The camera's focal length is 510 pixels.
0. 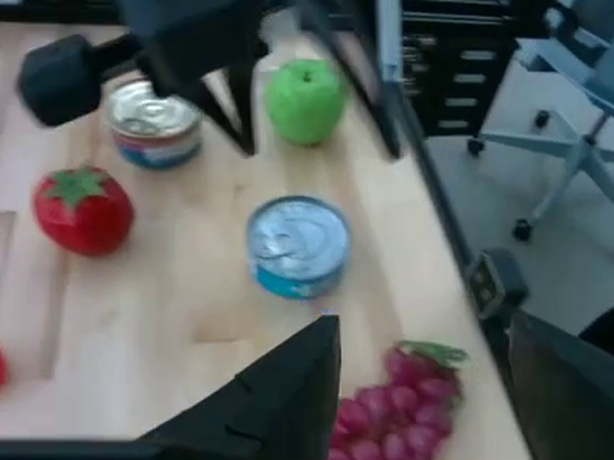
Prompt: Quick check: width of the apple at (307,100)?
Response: 76 millimetres

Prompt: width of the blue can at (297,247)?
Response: 80 millimetres

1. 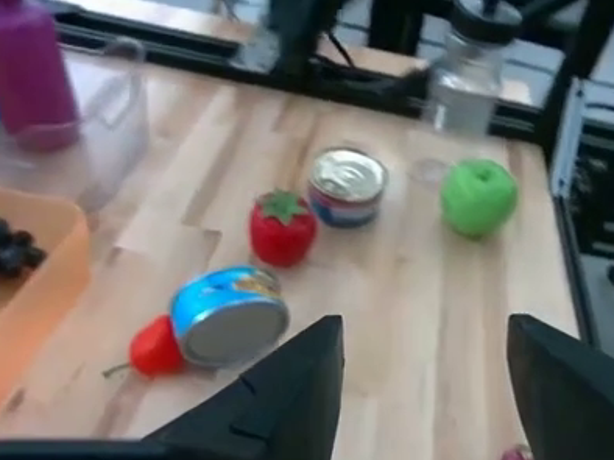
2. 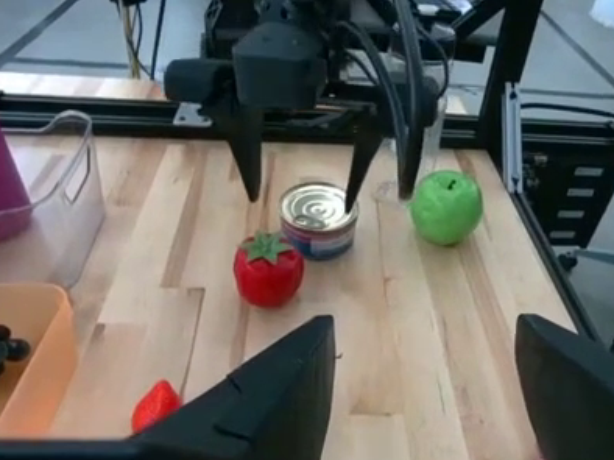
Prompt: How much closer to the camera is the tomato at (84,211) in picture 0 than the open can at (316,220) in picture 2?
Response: 161 millimetres

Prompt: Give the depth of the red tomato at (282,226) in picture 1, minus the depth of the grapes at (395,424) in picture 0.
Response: 118 millimetres

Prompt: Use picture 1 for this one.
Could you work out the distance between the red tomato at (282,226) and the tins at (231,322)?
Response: 112 millimetres

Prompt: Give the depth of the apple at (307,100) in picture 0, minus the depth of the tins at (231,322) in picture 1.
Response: 112 millimetres

